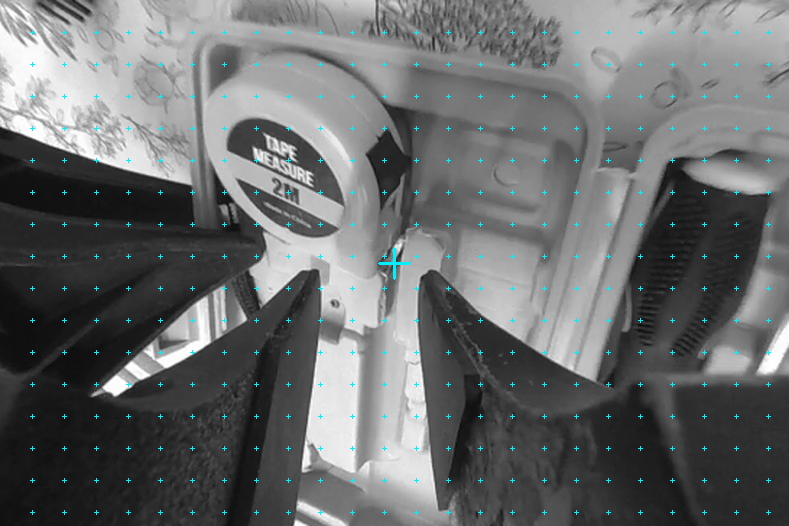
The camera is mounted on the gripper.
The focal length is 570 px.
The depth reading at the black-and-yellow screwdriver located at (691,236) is 4.8 inches.
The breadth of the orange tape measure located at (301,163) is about 2.4 inches.
